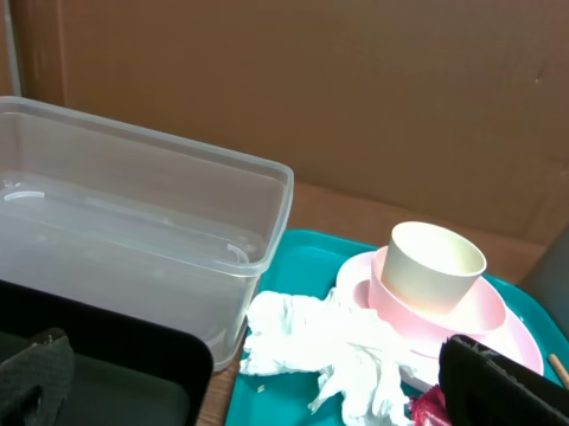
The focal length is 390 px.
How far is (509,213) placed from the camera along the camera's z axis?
0.608 meters

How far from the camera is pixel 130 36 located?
568 millimetres

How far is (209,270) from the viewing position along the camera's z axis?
23.8 cm

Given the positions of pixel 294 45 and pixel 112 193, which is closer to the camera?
pixel 112 193

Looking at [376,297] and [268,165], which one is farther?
[268,165]

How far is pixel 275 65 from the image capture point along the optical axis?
1.831ft

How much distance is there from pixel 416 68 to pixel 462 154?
144mm

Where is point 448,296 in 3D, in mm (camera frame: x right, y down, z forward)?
(128, 66, 309)

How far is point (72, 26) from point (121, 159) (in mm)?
327

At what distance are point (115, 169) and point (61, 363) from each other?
363 mm

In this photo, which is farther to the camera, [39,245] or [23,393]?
[39,245]

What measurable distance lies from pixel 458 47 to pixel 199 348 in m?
0.492

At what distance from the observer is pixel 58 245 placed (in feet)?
0.872

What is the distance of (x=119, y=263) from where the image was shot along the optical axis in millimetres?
261

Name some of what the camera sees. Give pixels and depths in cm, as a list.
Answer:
- napkin (334, 348): 27.2 cm

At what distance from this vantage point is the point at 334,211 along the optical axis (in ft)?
1.848

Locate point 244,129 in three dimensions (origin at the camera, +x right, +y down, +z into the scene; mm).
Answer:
(-64, -133, 611)

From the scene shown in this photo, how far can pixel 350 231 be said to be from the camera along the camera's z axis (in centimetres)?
52.0
